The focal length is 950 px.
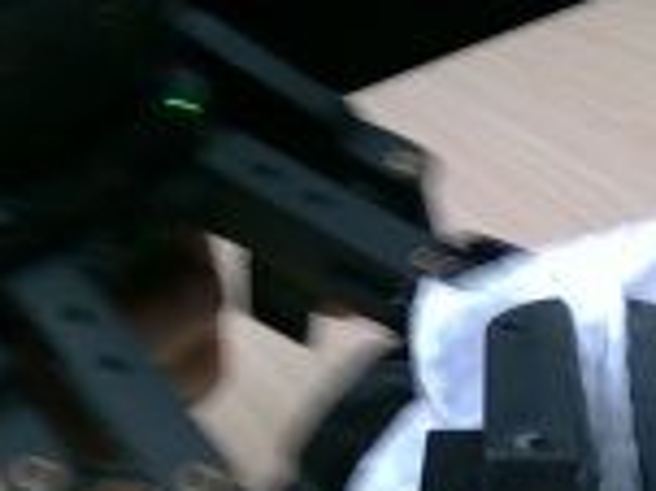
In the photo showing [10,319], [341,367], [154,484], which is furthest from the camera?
[341,367]

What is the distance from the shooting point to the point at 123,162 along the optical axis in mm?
163

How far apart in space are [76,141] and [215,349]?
0.207ft

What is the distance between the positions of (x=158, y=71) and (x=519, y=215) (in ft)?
0.853

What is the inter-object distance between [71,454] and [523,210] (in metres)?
0.293

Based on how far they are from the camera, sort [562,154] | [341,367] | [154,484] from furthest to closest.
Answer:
[562,154]
[341,367]
[154,484]

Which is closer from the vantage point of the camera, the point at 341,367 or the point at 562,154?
the point at 341,367

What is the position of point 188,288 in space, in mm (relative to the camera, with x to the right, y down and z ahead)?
(-26, 9, 195)

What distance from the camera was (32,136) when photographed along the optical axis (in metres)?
0.161

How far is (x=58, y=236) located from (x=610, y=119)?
0.352m

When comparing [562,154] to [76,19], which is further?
[562,154]

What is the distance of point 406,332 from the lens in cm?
16.2

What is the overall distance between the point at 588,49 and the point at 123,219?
0.422m

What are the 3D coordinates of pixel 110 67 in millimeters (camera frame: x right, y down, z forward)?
(-33, -27, 157)

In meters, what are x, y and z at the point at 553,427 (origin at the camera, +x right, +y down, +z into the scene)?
(0.018, 0.015, 0.074)

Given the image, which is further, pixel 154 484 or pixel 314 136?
pixel 314 136

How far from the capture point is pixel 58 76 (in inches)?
5.90

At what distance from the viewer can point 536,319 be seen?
94mm

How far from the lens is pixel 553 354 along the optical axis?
0.283 feet

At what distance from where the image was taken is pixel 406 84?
0.553m

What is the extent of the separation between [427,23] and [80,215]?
74.7 cm

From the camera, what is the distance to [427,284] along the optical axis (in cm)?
15.6

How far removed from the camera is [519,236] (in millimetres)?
389
